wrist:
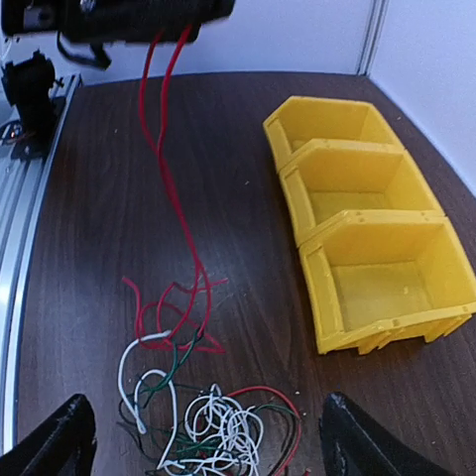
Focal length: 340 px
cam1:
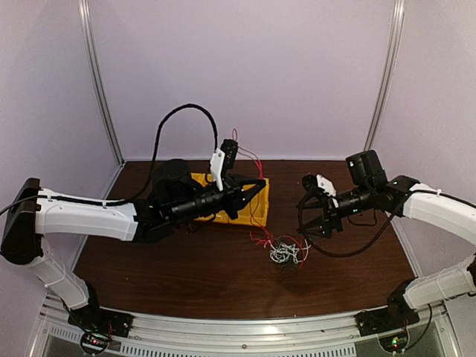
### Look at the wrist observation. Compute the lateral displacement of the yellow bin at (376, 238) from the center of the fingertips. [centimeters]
18.4 right

